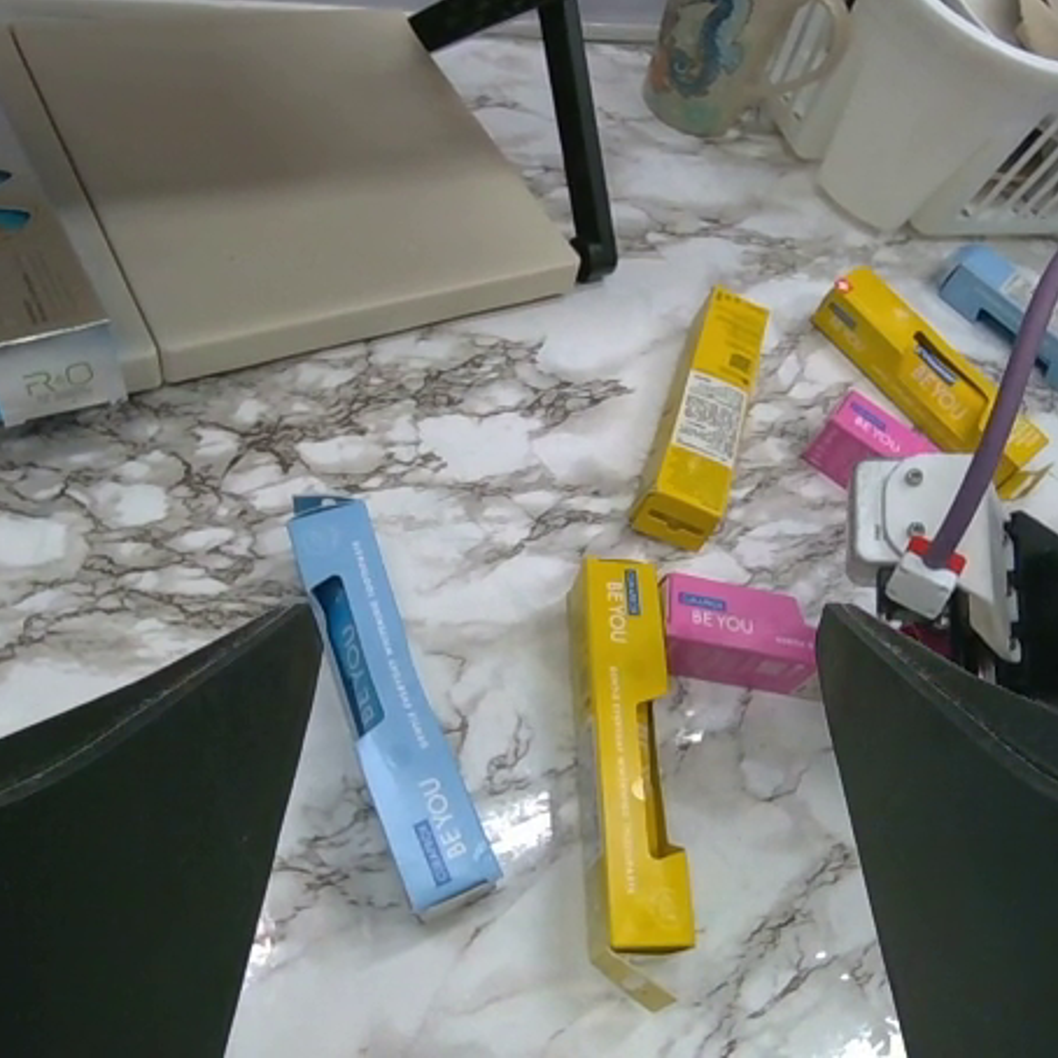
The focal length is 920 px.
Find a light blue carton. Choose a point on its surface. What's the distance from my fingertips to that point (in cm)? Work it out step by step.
Where the fingertips would meet: pixel (559, 625), depth ~ 14.9 cm
Light blue carton: pixel (392, 730), depth ~ 33.2 cm
Ahead = object depth - fingertip depth = 33.2 - 14.9 = 18.3 cm
Right of the fingertips ~ -6.8 cm
Down from the fingertips ~ 6.2 cm
Total distance = sqrt(ahead**2 + right**2 + down**2) = sqrt(18.3**2 + (-6.8)**2 + 6.2**2) = 20.5 cm
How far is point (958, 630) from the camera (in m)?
0.33
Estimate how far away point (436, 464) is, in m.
0.45
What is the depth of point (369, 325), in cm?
46.4
